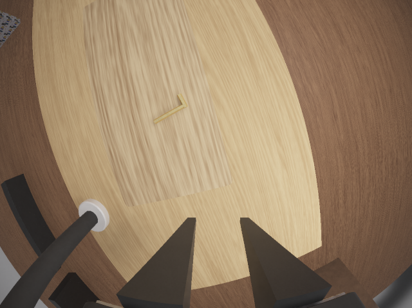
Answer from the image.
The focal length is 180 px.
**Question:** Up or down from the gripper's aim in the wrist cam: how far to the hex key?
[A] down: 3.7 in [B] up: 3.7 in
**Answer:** B

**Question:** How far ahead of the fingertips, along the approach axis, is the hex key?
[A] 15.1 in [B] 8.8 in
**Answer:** B

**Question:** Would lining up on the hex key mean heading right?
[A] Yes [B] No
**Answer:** B

